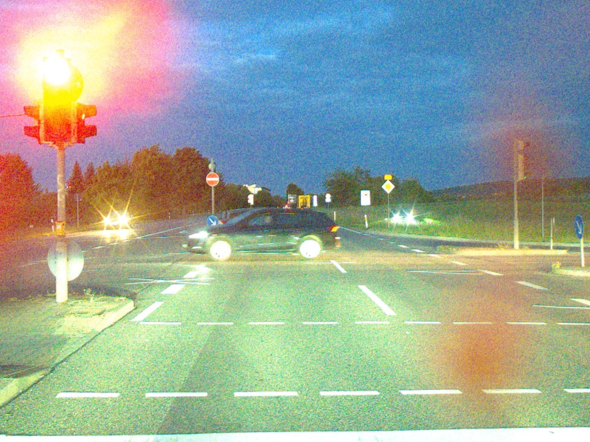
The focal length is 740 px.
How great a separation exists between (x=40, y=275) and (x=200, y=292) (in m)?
6.11

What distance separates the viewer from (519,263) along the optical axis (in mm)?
21081

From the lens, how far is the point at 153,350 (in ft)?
26.1

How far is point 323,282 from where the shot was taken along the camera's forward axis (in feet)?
50.2

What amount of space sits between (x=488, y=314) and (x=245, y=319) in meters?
3.59

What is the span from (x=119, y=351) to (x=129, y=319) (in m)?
2.14

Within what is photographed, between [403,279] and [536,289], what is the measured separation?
2.84 metres

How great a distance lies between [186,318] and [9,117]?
28.1m

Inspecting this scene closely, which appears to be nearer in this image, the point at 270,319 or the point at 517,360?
the point at 517,360

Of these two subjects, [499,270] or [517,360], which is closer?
[517,360]

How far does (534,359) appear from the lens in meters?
7.62

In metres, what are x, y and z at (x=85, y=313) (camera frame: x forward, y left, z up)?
(9.98, 2.82, -1.18)

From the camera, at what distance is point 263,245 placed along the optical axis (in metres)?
21.5

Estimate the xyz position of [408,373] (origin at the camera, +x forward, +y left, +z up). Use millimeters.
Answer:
(6859, -1047, -1340)

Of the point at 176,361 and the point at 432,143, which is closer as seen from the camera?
the point at 176,361

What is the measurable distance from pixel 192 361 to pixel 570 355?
155 inches

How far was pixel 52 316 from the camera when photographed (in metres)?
9.64

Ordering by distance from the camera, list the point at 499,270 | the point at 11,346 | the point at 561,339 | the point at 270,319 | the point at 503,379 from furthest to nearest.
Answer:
the point at 499,270 > the point at 270,319 > the point at 561,339 > the point at 11,346 > the point at 503,379

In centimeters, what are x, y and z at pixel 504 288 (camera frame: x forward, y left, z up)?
(1469, -413, -126)

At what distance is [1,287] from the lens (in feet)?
47.9

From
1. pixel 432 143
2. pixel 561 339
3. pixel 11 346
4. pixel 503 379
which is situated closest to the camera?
pixel 503 379

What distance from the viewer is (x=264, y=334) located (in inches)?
352

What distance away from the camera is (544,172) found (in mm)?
33348
